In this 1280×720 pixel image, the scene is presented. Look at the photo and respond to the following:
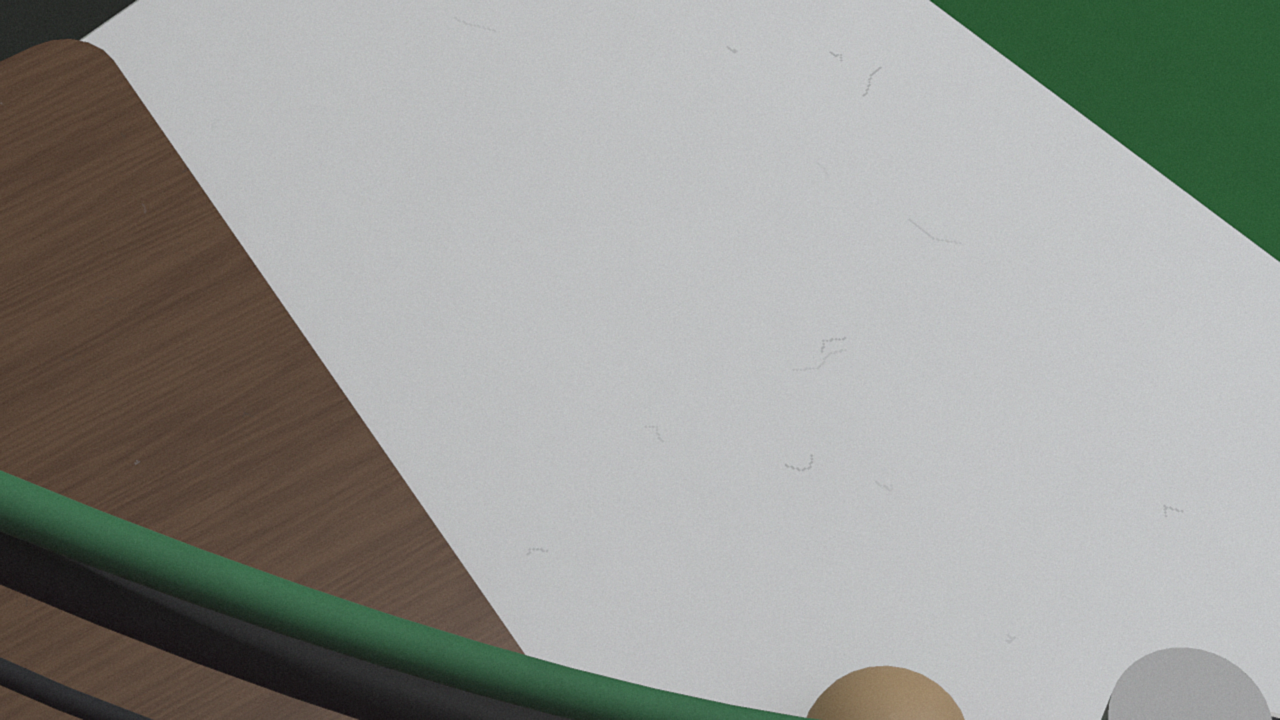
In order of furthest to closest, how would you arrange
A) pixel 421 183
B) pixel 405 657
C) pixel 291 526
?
pixel 421 183, pixel 291 526, pixel 405 657

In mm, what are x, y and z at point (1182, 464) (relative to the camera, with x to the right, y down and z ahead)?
(139, 27, 676)

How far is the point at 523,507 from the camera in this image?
66.6cm

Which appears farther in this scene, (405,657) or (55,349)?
(55,349)

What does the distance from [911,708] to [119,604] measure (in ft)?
0.797

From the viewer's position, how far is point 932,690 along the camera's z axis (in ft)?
1.978

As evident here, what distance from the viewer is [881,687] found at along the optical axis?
0.600 m

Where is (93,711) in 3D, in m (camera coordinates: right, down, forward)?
(-0.091, 0.059, 0.441)

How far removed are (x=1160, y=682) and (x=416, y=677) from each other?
121 mm

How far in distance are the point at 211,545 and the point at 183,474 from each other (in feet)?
0.072

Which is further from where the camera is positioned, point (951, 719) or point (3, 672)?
point (951, 719)

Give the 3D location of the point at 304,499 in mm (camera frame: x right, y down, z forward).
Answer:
(-84, 35, 664)

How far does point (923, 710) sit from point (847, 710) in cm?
1.7

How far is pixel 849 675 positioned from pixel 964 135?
0.186m

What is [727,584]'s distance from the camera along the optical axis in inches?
25.80

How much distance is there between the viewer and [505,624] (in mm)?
648

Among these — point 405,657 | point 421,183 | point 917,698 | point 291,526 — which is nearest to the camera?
point 405,657

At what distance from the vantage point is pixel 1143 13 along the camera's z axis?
1.719 m

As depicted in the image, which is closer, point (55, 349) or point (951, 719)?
point (951, 719)

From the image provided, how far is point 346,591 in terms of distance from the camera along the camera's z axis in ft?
2.135

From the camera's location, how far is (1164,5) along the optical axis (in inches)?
67.85

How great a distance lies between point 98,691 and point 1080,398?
25.9 cm

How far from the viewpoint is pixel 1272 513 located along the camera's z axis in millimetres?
669
